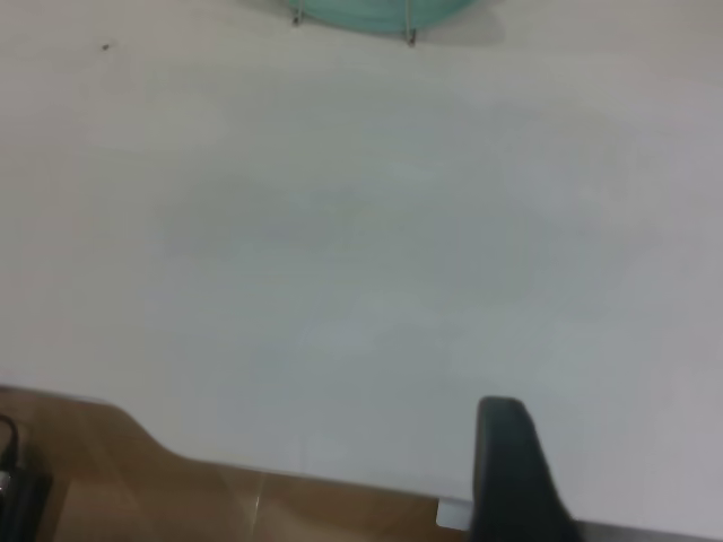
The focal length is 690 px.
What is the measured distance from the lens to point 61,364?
409mm

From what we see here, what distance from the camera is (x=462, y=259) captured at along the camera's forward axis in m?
0.437

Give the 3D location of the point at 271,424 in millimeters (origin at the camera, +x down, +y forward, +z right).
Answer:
(86, 399, -49)

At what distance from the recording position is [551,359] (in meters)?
0.416

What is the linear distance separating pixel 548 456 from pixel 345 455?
0.117 metres

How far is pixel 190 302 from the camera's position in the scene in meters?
0.423

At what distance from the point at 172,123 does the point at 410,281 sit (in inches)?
7.63

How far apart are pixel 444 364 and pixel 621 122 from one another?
0.212 meters

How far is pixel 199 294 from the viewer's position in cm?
42.5

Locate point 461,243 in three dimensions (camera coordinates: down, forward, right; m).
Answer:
(-0.022, 0.440, 0.068)

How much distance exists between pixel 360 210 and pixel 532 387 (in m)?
0.154

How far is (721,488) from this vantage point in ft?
1.287

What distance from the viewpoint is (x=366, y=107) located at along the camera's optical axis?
0.473m

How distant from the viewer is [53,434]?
0.413 meters

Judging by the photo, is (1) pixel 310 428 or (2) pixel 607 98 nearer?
(1) pixel 310 428

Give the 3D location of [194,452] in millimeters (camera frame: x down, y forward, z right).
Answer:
(100, 393, -91)

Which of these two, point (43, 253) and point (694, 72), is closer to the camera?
point (43, 253)

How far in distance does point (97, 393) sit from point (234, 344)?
0.271ft

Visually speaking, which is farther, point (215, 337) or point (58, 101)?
point (58, 101)

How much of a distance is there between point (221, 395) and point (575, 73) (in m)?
0.326

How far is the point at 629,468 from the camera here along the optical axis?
0.395 m
